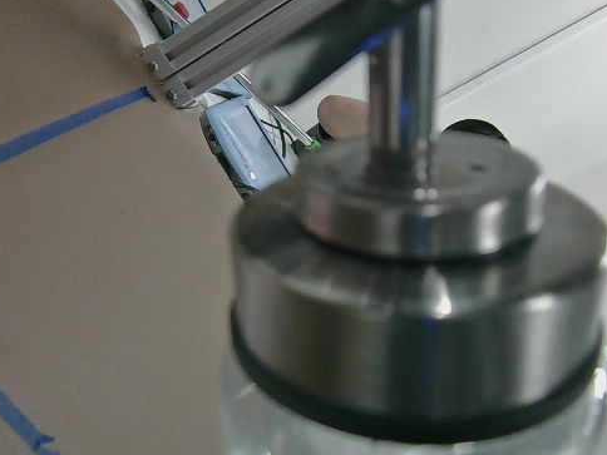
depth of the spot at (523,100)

2.412 metres

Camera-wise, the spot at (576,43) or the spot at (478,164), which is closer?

the spot at (478,164)

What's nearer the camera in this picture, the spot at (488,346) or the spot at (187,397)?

the spot at (488,346)

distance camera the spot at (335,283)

0.194 metres

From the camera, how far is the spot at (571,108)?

2.396 metres

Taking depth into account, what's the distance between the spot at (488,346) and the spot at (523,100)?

2.453 metres

